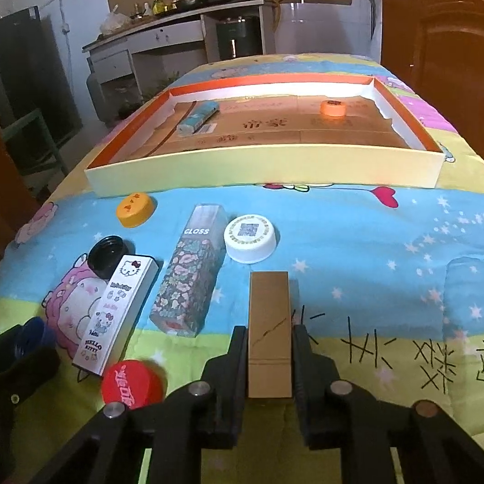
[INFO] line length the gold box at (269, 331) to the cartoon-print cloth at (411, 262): 9.7 centimetres
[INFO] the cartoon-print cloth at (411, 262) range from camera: 15.2 centimetres
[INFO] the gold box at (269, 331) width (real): 1.8 centimetres
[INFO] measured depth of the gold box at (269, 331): 11.2 centimetres
